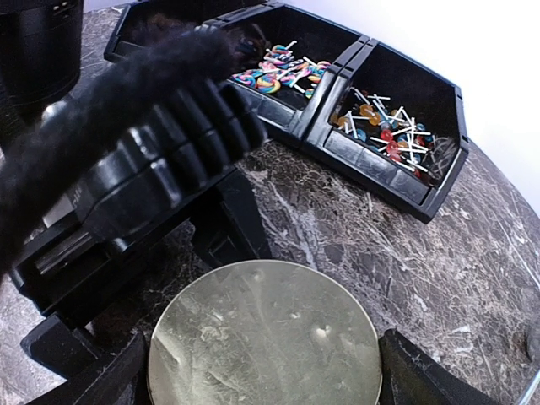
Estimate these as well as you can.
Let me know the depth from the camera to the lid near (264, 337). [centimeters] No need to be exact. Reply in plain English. Seen from the camera, the lid near (264, 337) lies at a depth of 9 cm.
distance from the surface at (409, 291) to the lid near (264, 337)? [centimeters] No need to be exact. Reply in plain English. The segment joining the surface at (409, 291) and the lid near (264, 337) has a length of 15 cm.
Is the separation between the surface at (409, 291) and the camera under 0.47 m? yes
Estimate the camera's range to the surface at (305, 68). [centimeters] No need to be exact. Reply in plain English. Along the camera's viewing axis, the surface at (305, 68) is 32 cm out.
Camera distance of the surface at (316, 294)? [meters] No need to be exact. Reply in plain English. The estimated depth of the surface at (316, 294) from the camera is 0.10 m.
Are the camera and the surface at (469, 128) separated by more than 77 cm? no
